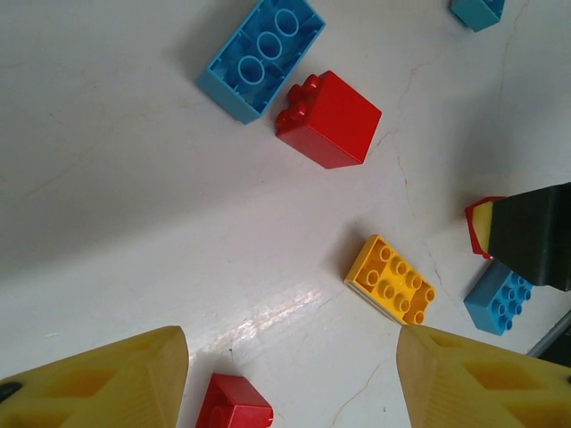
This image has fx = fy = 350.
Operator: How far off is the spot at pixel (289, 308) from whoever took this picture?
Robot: Looks like 19.6 centimeters.
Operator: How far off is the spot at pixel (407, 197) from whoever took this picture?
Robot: Looks like 23.9 centimeters.
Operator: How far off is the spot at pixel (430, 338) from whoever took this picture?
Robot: Looks like 8.0 centimeters.
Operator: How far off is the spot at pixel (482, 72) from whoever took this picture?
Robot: Looks like 27.7 centimeters.
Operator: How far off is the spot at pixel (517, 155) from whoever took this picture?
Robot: Looks like 30.4 centimeters.
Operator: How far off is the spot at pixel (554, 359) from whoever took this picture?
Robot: Looks like 34.1 centimeters.
